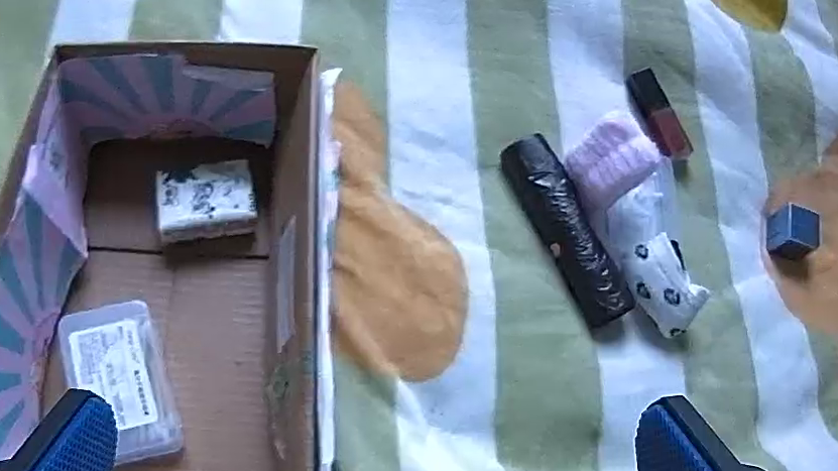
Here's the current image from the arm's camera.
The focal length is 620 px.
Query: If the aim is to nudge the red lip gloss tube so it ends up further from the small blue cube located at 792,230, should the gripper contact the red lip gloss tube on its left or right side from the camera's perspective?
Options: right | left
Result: right
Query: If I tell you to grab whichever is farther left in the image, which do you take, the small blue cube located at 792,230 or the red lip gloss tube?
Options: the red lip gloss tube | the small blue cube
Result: the red lip gloss tube
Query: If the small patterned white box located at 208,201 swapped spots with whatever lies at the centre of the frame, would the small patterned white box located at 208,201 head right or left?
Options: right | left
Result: right
